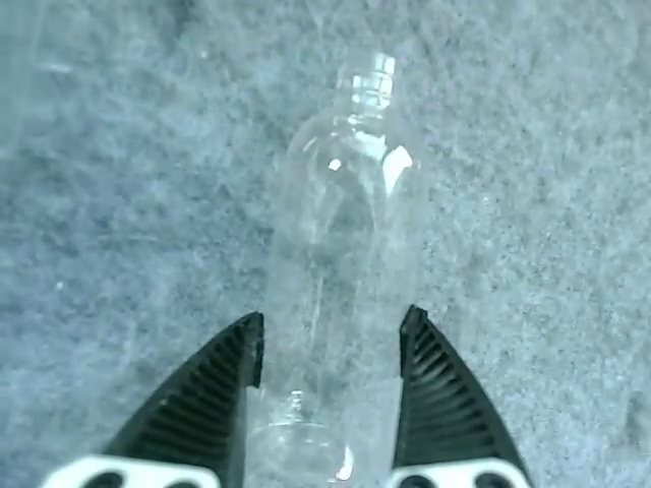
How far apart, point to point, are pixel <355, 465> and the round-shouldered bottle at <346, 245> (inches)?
2.7 inches

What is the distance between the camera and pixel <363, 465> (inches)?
5.7 inches

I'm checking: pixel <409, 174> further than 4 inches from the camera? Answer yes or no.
yes

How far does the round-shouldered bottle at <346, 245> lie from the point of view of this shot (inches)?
5.4 inches

